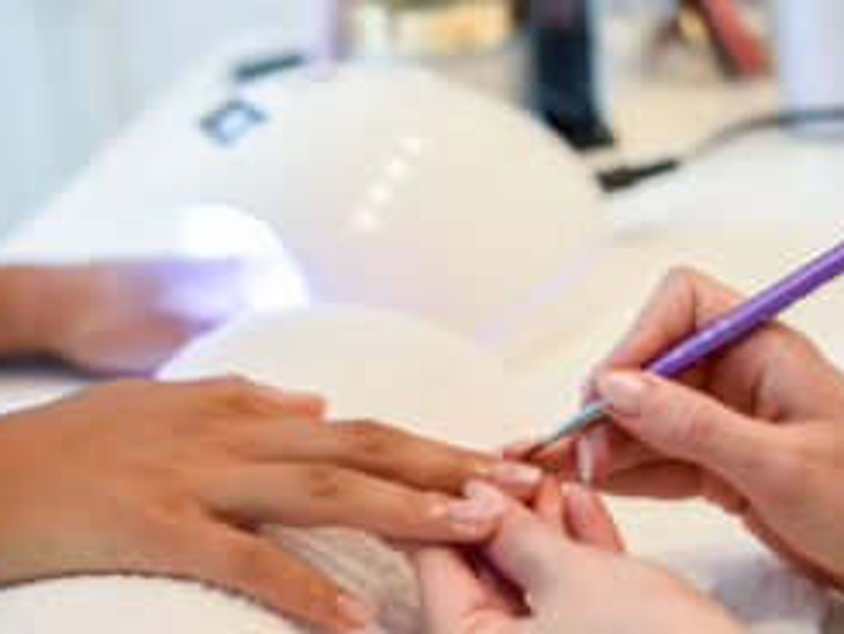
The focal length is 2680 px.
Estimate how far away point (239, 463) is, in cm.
82.8
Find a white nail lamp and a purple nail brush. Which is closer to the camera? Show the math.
White nail lamp: pixel (387, 194), depth: about 107.1 cm
Purple nail brush: pixel (780, 294), depth: about 81.6 cm
Comparison: 81.6 < 107.1
Closer: purple nail brush
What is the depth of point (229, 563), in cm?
77.6
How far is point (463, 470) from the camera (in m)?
0.835
